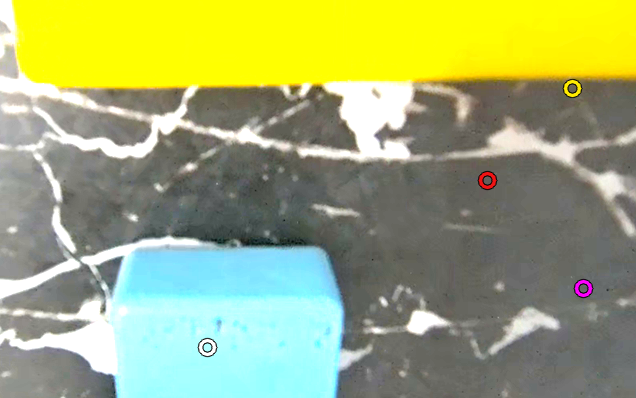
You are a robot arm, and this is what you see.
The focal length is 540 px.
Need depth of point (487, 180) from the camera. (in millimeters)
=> ~82 mm.
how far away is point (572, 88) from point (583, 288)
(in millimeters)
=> ~32 mm.
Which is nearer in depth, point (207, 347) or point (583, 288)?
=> Point (207, 347).
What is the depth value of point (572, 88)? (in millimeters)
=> ~79 mm.
